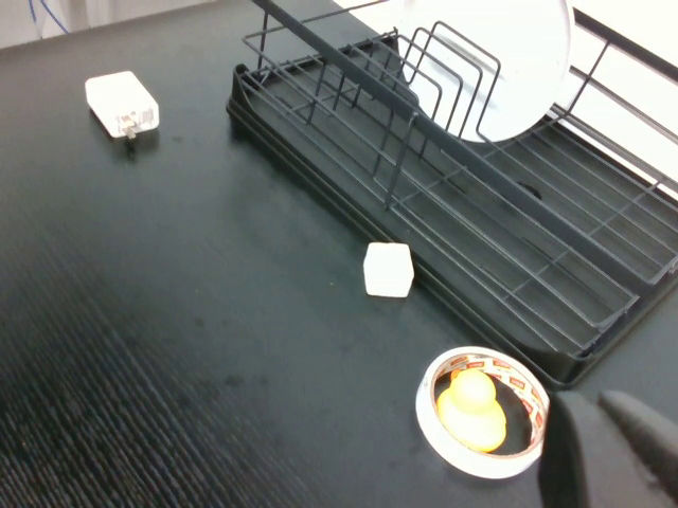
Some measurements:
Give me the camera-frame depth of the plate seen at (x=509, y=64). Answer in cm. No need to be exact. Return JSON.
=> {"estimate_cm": 65}
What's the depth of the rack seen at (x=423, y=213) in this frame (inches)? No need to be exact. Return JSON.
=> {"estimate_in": 23}
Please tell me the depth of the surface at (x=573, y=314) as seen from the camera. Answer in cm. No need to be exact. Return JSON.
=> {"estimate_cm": 54}
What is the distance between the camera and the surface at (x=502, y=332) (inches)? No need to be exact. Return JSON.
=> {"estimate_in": 20}
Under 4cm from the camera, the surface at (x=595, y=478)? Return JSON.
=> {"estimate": false}
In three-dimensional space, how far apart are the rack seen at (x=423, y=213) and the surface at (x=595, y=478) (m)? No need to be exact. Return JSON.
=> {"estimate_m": 0.51}
